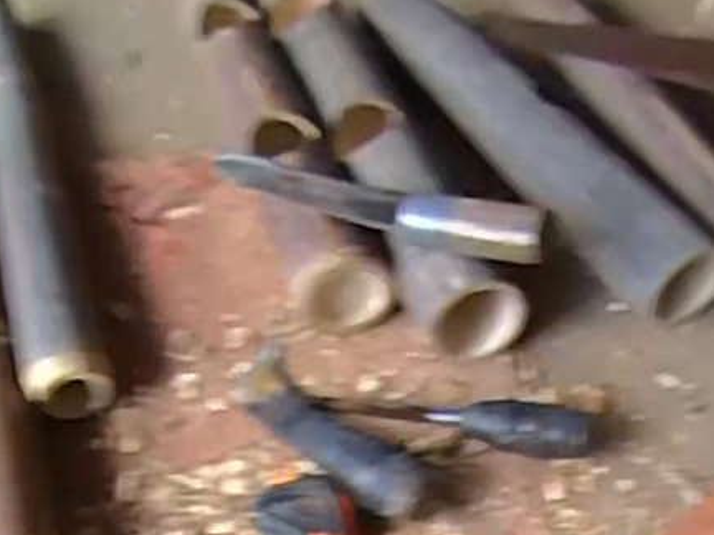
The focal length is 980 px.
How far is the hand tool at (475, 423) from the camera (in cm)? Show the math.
Edges: (317, 401), (600, 428)
Real span across the line of sight ≈ 20.6 cm
Span in pixels = √((600 - 317)² + (428 - 401)²) = 284 px
Depth = focal length · real span / span in pixels = 980 · 20.6 / 284 = 71.1 cm
